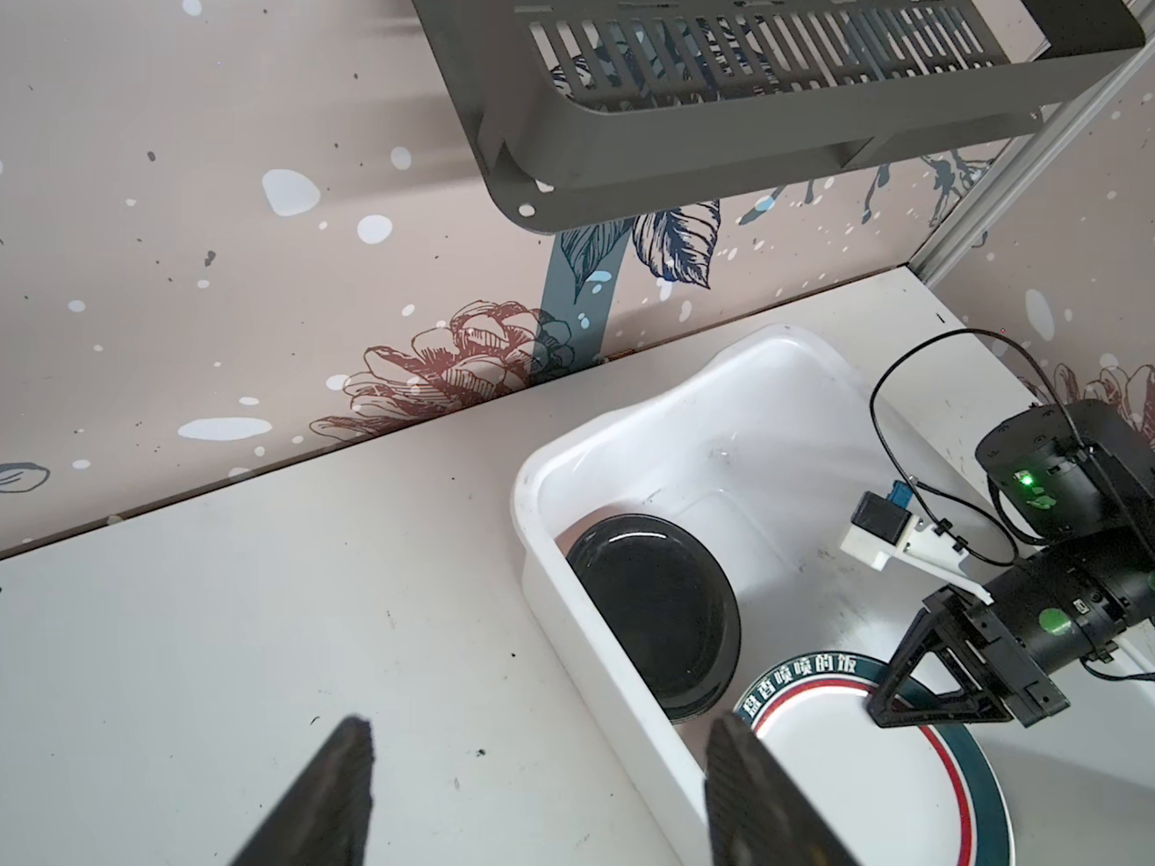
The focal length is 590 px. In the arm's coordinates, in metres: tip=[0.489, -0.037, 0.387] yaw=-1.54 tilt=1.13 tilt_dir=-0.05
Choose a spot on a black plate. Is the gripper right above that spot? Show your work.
Black plate: at (656, 583)
Going straight down, the gripper lands at: (437, 857)
Offset right in the image ≈ 0.162 m
Offset up in the image ≈ 0.170 m
Image right, in the arm's axes = (cos(yaw), sin(yaw)) = (cos(-1.54), sin(-1.54)) = (0.031, -1.000)
Image up, in the arm's axes = (-sin(yaw), cos(yaw)) = (1.000, 0.031)
Move = offset right * image right + offset up * image up = 0.162 * (0.031, -1.000) + 0.170 * (1.000, 0.031) = (0.175, -0.157) m
Goal = tip + move = (0.489, -0.037) + (0.175, -0.157) = (0.664, -0.194) m
Distance to move = sqrt(0.175^2 + (-0.157)^2) = 0.235 m
Lined up (within 0.02 m)? 0.235 >= 0.02, so no
